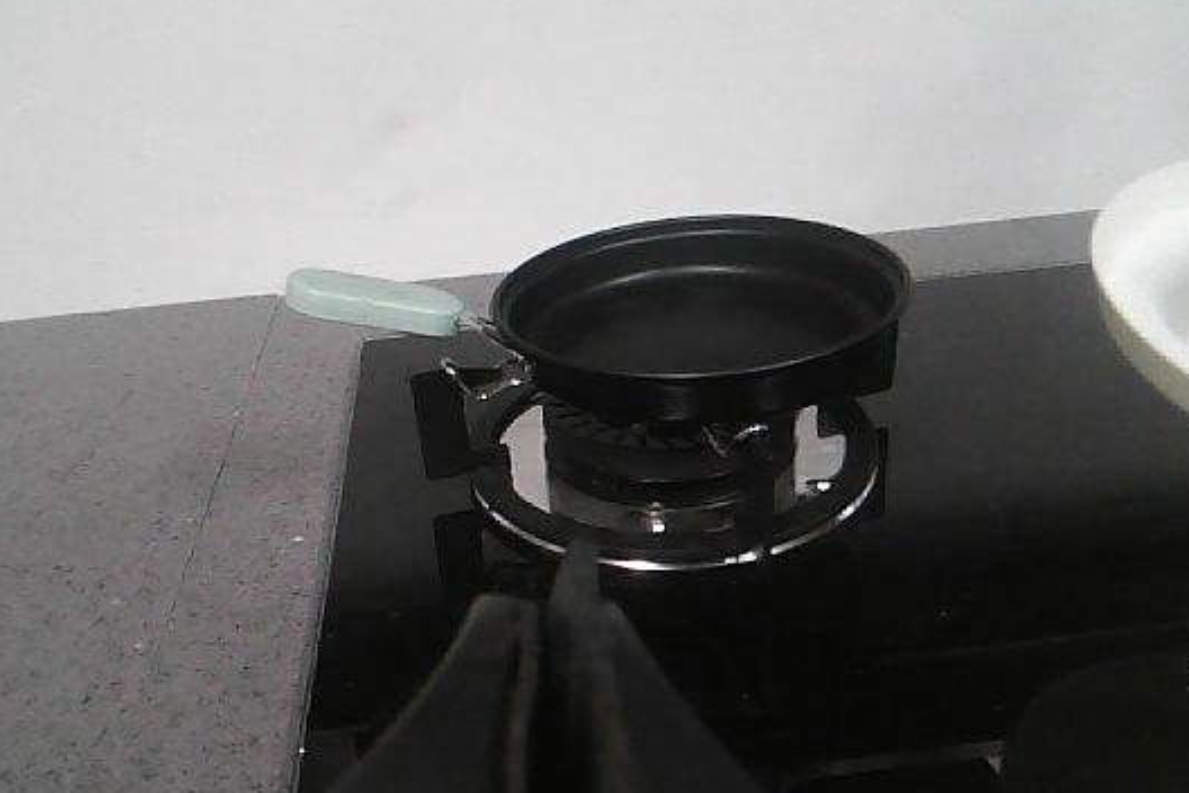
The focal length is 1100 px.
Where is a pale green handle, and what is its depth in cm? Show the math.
Location: (338, 296)
Edge pixels: (287, 289), (461, 315)
Size in the image = √((461 − 287)² + (315 − 289)²) = 176 px
Real size ≈ 6.2 cm
Depth = focal length × real size ÷ size in the image = 1100 × 6.2 ÷ 176 = 38.8 cm
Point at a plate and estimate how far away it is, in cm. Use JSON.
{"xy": [1174, 237], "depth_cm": 36.1}
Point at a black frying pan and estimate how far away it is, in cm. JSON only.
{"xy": [694, 318], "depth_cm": 49.9}
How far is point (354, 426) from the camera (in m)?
0.552
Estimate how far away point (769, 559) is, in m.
0.423
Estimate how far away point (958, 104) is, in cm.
71.5
